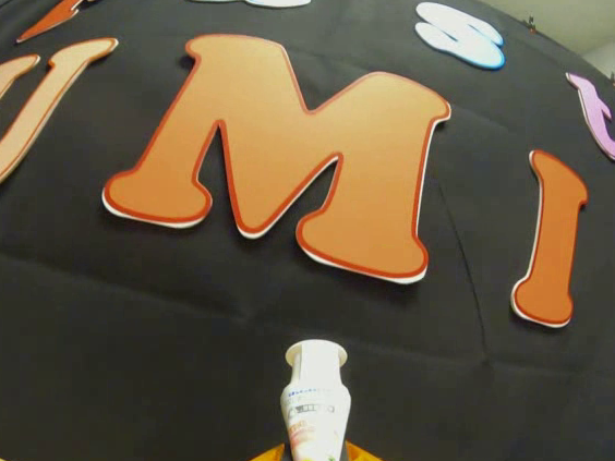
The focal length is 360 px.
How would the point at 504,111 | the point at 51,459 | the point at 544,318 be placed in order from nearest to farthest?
1. the point at 51,459
2. the point at 544,318
3. the point at 504,111

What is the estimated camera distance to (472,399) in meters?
0.402

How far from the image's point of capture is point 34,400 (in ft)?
0.894

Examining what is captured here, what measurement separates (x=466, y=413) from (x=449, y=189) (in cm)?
36.8

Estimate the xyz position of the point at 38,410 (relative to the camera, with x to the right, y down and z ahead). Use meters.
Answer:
(-0.332, 0.219, 0.270)

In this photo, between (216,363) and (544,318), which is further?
(544,318)

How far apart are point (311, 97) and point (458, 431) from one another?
0.578m

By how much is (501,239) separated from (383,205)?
19.9cm

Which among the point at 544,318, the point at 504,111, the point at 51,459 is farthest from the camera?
the point at 504,111

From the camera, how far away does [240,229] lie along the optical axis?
0.386 m

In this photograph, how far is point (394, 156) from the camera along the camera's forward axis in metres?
0.452

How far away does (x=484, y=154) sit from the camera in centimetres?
49.8

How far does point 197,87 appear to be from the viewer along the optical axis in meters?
0.419

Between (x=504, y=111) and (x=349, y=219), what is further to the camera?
(x=504, y=111)

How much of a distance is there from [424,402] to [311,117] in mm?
454

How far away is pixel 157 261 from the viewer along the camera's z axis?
359 mm

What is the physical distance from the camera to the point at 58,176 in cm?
34.9

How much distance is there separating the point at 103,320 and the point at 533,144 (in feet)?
2.415

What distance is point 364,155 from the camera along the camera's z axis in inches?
17.45

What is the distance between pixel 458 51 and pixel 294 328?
2.129ft

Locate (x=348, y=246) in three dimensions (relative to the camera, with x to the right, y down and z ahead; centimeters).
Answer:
(4.8, 2.1, 40.9)

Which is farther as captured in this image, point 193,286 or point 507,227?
point 507,227

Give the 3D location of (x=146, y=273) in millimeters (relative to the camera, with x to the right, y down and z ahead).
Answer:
(-178, 46, 353)
